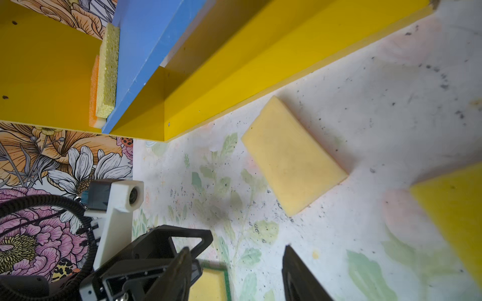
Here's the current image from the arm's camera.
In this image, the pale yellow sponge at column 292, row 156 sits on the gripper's right.
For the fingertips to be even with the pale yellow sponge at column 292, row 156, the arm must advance 4 inches.
